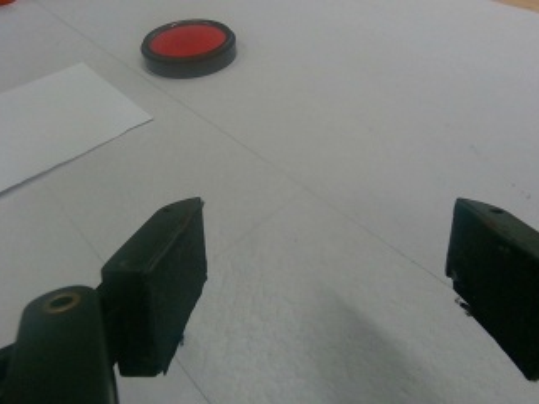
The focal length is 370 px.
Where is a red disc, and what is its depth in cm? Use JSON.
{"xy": [186, 41], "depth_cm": 26.8}
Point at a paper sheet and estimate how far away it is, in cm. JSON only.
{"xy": [31, 128], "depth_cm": 22.1}
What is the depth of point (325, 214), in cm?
17.1
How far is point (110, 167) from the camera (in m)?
0.196
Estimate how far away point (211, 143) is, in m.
0.207
